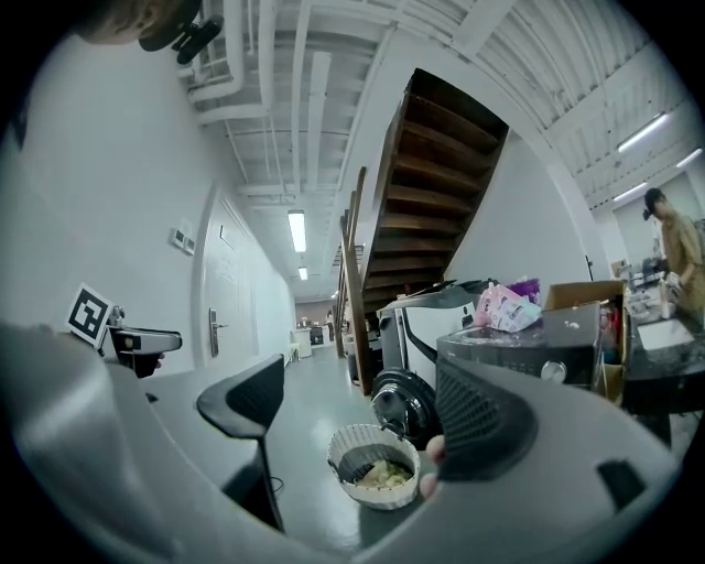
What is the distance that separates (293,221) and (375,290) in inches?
55.23

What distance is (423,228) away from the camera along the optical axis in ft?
5.310

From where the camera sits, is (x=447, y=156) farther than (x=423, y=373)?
Yes

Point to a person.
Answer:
(675, 248)

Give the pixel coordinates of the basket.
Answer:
[375,466]

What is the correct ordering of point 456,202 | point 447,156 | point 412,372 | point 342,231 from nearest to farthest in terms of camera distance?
point 412,372
point 447,156
point 456,202
point 342,231

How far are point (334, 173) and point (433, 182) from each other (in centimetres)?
109.6

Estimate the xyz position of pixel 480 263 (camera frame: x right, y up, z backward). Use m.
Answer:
(1.406, 0.176, -1.670)

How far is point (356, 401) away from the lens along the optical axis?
1627 millimetres

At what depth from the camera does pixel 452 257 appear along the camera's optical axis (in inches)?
80.69

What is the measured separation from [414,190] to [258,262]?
83.83 inches

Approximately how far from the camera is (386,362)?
1.245 metres

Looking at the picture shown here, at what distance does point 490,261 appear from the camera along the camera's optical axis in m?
1.548

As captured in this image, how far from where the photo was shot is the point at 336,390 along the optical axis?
1973mm

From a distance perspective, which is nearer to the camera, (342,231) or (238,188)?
(238,188)

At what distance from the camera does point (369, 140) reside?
44.73 inches

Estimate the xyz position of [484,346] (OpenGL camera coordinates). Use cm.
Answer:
(39.6, -21.4, -43.3)

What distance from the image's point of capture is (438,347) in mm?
658

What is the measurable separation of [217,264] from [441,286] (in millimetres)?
1694
